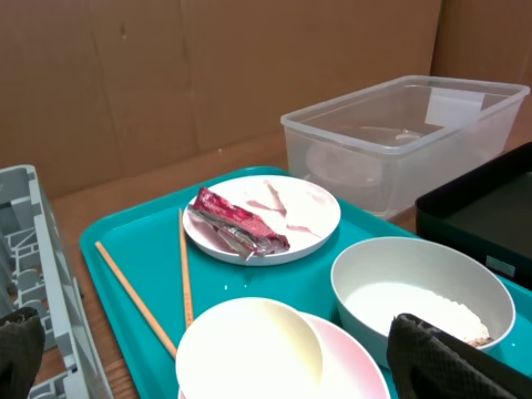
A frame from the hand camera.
left or right of the gripper, the shallow black rectangular tray near (495, 214)? Use a full sentence. -> To bring the tool in line with the shallow black rectangular tray near (495, 214), nudge it right.
left or right of the gripper, the small round white bowl near (407, 261)? Use a full sentence. -> To bring the tool in line with the small round white bowl near (407, 261), nudge it right.
left or right of the gripper, the smooth teal rectangular plastic tray near (139, 232)? Use a full sentence. -> To bring the tool in line with the smooth teal rectangular plastic tray near (139, 232), nudge it left.
left or right of the gripper, the round white plate near (232, 188)? Use a full sentence. -> To bring the tool in line with the round white plate near (232, 188), nudge it right.
left or right of the gripper, the red-and-white plastic wrapper? Use a full sentence. -> To bring the tool in line with the red-and-white plastic wrapper, nudge it right.
